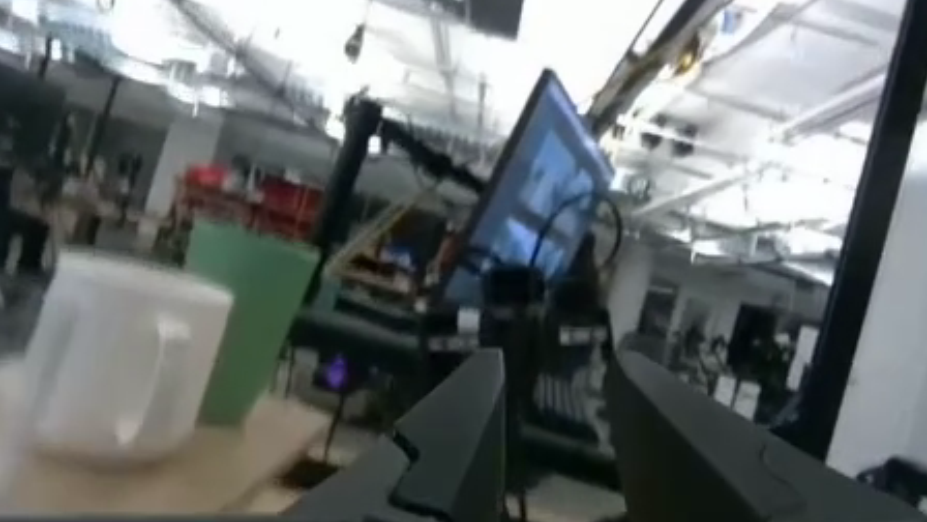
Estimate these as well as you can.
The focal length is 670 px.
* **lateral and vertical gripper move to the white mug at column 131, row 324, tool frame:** 185 millimeters to the left, 80 millimeters down
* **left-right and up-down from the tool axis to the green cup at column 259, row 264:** 172 millimeters to the left, 100 millimeters down
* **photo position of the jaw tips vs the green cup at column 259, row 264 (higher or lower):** lower
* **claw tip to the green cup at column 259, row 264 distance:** 381 millimeters
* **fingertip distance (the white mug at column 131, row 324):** 276 millimeters
